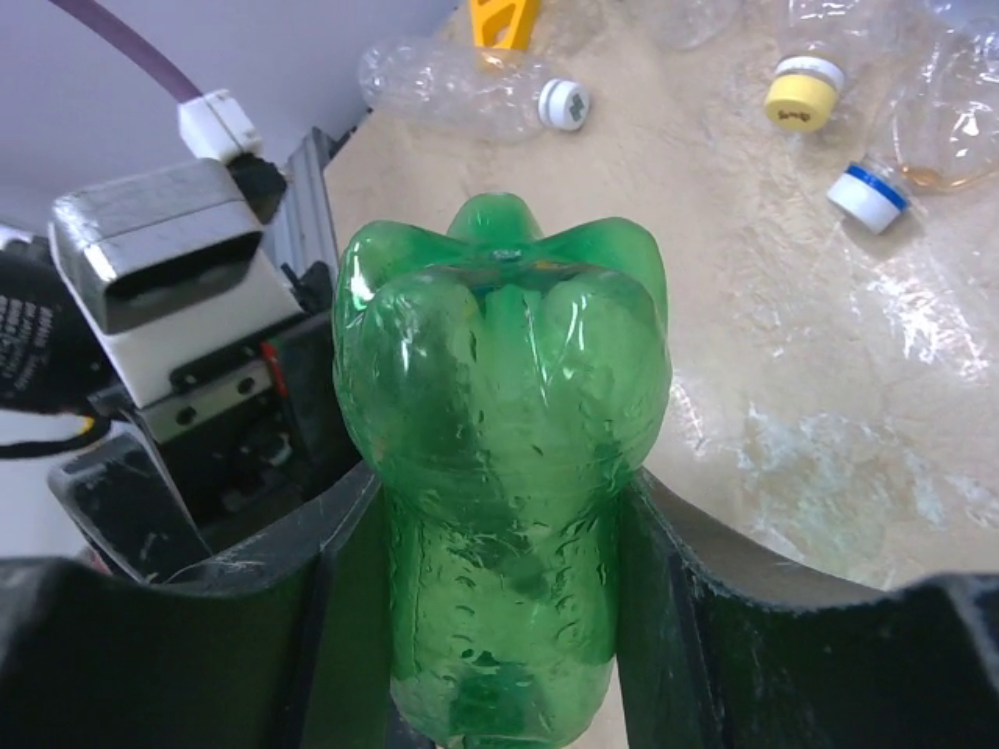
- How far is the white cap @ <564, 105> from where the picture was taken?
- 40.1 centimetres
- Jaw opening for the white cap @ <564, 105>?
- 3.4 centimetres
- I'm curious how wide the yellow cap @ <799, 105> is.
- 2.8 centimetres
